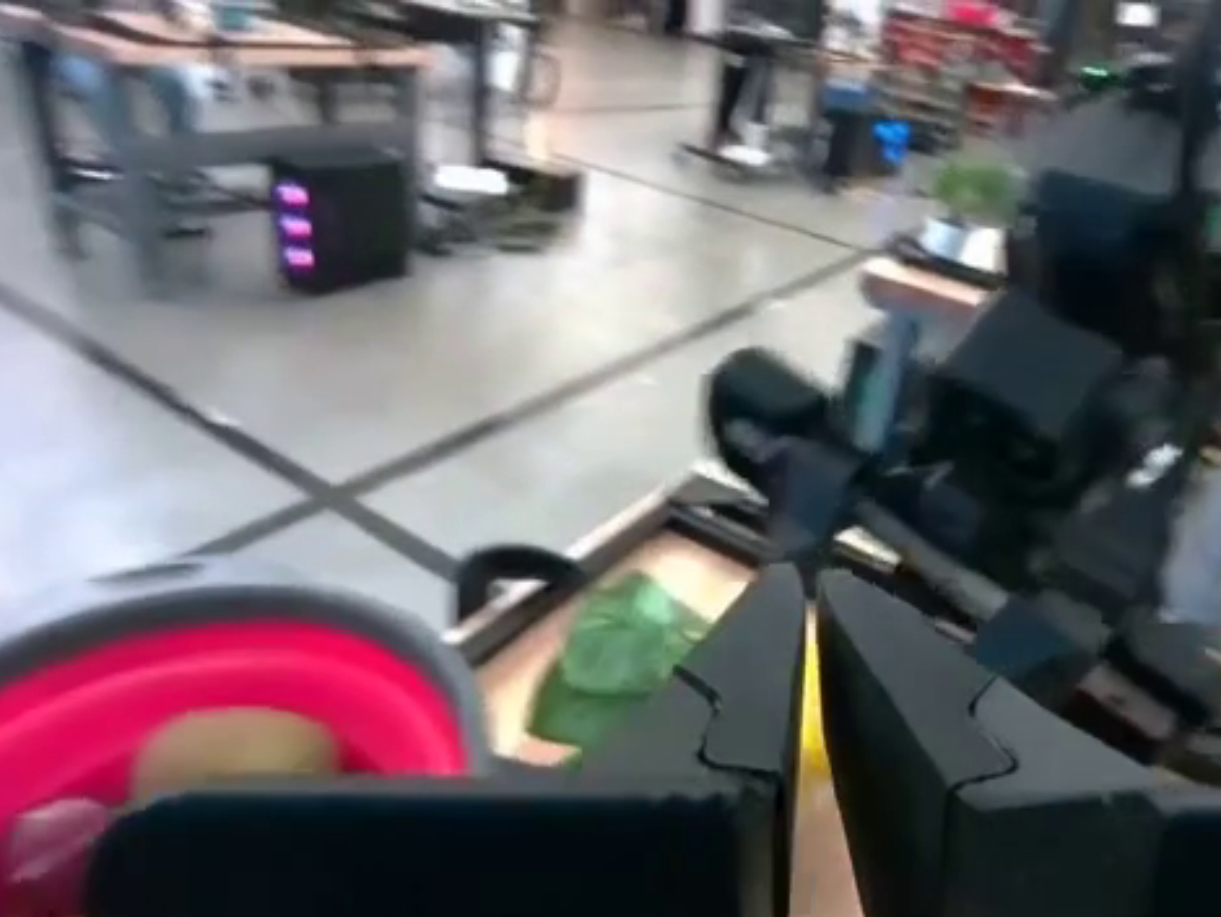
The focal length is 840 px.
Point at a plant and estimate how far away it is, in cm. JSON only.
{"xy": [978, 185], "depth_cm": 177.9}
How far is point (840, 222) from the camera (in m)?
5.276
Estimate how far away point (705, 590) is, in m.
0.722
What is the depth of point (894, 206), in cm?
573.4
